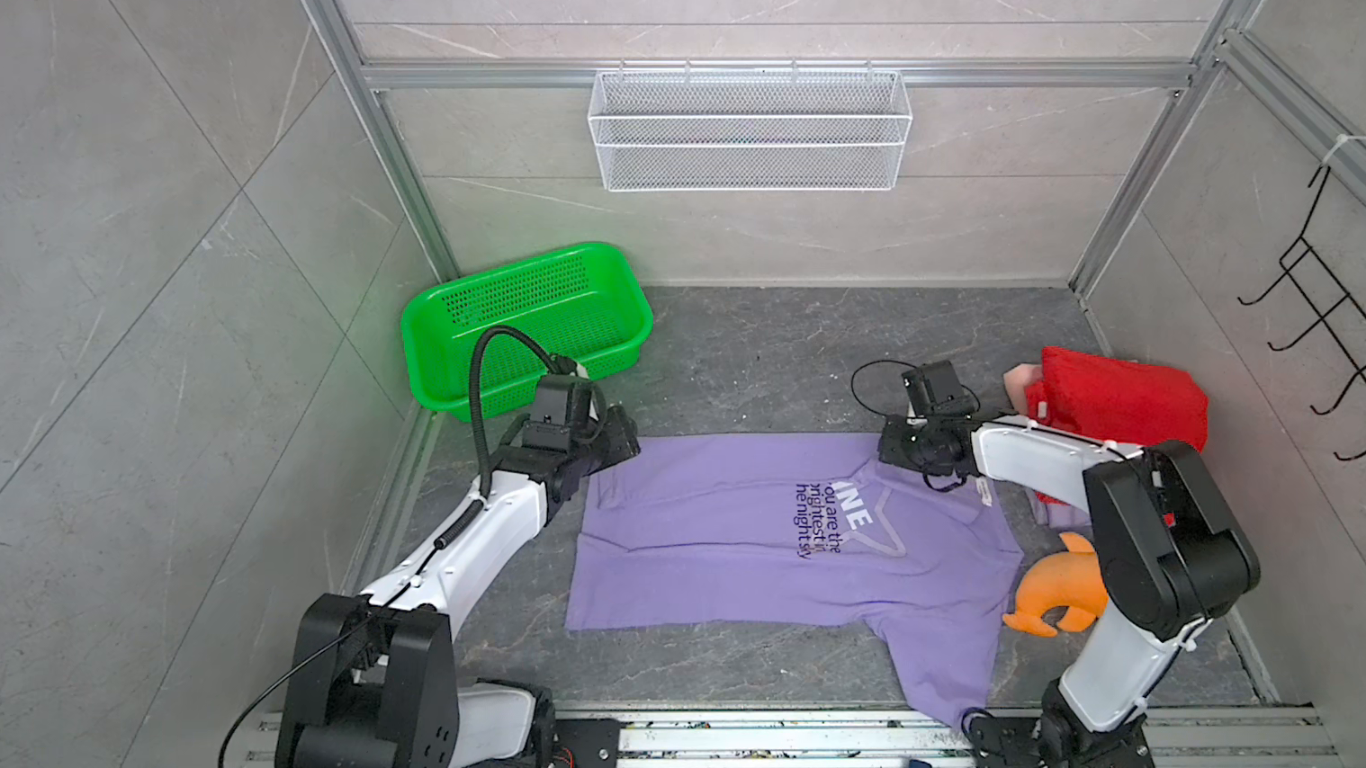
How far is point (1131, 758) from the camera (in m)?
0.745
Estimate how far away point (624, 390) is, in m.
1.087
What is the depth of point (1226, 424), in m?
0.916
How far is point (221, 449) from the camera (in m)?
0.718
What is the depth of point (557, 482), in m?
0.634
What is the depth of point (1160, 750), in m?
0.771
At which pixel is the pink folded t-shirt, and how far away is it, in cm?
(1017, 379), 107.3 cm
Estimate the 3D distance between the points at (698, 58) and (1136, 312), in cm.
83.6
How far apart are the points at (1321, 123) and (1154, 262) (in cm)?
35.0
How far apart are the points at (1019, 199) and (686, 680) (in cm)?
91.0
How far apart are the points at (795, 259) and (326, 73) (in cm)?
76.9
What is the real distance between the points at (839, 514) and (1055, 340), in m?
0.531
